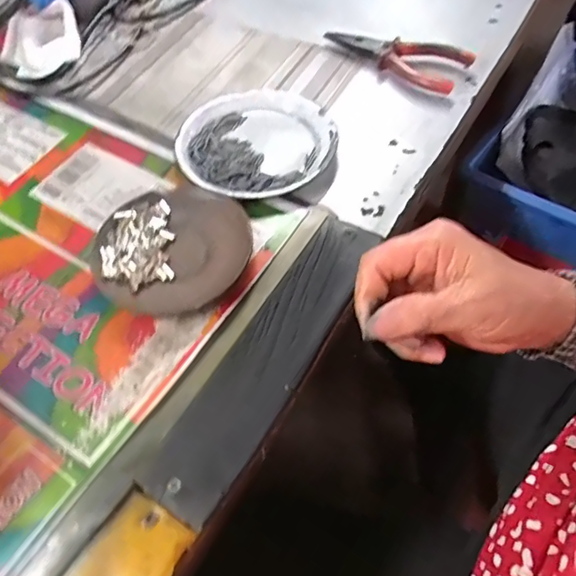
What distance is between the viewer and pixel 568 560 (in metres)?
0.281

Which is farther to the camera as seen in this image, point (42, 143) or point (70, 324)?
point (42, 143)

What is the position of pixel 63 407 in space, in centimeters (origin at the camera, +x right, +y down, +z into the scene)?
(-14.3, 7.7, 31.8)

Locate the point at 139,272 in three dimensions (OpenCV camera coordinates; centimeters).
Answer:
(-10.6, -1.1, 36.0)

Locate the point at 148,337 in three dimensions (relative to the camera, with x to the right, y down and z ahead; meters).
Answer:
(-0.095, 0.034, 0.342)

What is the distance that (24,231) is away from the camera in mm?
404

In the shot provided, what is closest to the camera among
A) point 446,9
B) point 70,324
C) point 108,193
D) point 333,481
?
point 70,324

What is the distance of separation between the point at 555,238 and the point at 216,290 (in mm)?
383

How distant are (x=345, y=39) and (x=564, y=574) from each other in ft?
1.602

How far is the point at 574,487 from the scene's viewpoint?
0.325m

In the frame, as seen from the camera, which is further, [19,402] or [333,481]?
[333,481]

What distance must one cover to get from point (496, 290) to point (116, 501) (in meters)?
0.240

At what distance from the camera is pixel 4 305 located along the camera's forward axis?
36.6 cm

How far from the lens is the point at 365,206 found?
40.7 cm

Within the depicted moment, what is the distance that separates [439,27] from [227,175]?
0.429 metres

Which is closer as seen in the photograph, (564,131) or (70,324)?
(70,324)

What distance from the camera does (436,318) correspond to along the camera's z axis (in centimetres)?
26.3

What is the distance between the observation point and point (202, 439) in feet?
0.985

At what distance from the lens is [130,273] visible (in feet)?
1.187

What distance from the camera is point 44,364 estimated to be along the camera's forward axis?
338 millimetres

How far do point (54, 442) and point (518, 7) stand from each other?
0.613 m

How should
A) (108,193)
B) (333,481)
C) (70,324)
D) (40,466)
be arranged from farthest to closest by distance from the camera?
(333,481)
(108,193)
(70,324)
(40,466)

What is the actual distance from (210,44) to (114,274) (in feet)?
0.988
